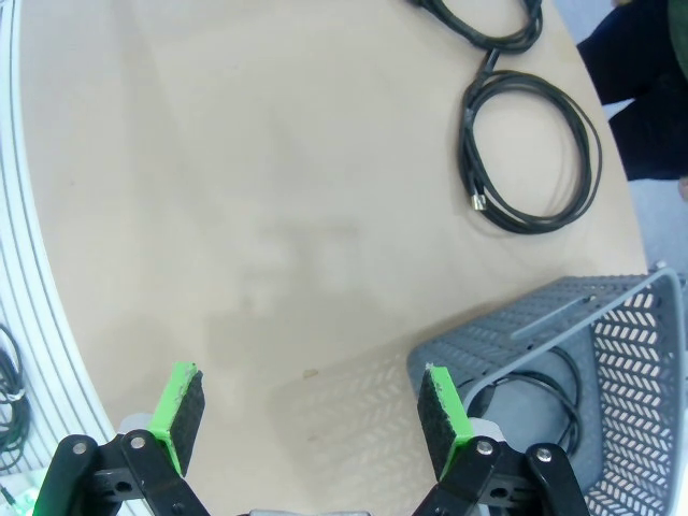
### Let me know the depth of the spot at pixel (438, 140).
about 32.4cm

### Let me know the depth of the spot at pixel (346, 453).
about 31.9cm

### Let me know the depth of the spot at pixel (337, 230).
about 31.3cm

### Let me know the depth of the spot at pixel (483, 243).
about 33.4cm

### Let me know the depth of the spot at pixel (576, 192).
about 34.9cm

